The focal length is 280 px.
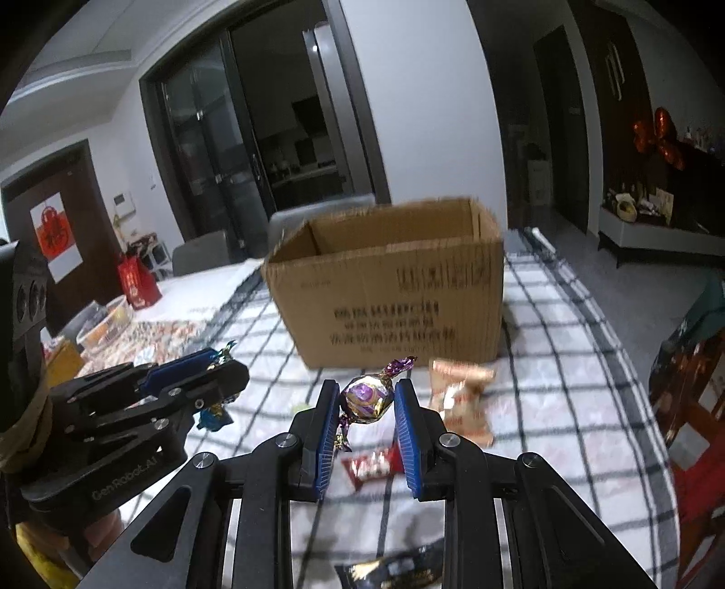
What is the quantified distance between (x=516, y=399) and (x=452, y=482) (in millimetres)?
220

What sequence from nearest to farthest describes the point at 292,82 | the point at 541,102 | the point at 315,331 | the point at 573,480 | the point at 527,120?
the point at 573,480 < the point at 315,331 < the point at 541,102 < the point at 527,120 < the point at 292,82

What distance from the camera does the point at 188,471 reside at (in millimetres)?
59

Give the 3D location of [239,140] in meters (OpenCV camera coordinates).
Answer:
(-0.773, -1.046, 1.336)

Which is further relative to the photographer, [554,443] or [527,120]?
[527,120]

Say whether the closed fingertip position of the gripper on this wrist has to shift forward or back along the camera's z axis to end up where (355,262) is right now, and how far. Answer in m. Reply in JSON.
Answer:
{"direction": "forward", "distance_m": 0.106}

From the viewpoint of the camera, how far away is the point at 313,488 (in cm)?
6.5

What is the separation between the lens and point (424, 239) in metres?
0.356

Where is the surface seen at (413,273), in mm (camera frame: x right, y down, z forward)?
(39, -33, 232)

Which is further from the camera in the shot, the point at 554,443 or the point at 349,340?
the point at 349,340

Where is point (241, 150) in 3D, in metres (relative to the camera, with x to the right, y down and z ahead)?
(-0.766, -0.990, 1.374)

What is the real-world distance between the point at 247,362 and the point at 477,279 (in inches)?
13.05

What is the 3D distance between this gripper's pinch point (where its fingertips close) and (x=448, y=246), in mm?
136

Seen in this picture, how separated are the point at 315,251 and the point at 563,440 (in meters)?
0.381

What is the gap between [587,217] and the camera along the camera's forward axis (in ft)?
6.125

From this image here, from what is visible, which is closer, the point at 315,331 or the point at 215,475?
the point at 215,475

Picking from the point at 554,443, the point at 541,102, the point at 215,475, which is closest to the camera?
the point at 215,475

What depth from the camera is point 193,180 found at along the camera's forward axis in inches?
60.87

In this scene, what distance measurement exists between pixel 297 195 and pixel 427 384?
354.9 cm

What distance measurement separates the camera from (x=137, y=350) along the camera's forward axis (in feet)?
1.682

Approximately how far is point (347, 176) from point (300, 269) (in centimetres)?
148.2

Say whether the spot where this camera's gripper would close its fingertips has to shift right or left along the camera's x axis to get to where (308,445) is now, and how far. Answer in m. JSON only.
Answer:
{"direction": "left", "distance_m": 0.019}

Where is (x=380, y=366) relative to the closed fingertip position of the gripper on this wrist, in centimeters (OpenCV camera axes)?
(1.5, 2.6, 18.7)

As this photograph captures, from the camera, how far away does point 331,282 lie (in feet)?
0.828

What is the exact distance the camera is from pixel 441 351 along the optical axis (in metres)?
0.283

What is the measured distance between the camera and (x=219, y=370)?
130 mm

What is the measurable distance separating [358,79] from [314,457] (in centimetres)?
144.0
